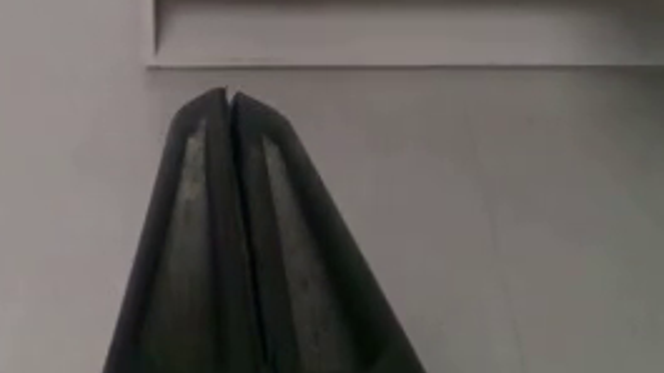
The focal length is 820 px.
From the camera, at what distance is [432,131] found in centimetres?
75.8

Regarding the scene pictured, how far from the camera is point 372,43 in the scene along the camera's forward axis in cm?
76.6

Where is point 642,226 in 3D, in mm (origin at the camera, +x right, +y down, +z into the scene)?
(252, 33, 754)

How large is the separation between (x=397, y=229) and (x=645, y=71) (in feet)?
1.014

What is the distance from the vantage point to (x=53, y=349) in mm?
592

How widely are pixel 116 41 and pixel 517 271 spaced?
40.0 cm

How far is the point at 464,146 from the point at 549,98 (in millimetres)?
102

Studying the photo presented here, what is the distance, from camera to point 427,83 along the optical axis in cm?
78.2

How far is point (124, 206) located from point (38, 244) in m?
0.076

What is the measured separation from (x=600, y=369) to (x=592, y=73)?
287 millimetres

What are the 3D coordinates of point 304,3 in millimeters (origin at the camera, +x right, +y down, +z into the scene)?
(-29, -170, 767)

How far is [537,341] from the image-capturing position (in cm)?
68.1

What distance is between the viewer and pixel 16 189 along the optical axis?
25.40 inches

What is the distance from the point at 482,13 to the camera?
797 millimetres

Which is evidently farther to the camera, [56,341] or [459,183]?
[459,183]

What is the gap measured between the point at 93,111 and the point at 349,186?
9.07 inches

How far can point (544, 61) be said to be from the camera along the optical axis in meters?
0.798

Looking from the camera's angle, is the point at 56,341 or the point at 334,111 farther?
the point at 334,111

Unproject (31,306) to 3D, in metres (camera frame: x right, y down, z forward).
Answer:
(-0.231, 0.094, 0.602)

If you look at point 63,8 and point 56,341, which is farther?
point 63,8

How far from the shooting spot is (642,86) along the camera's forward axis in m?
0.829
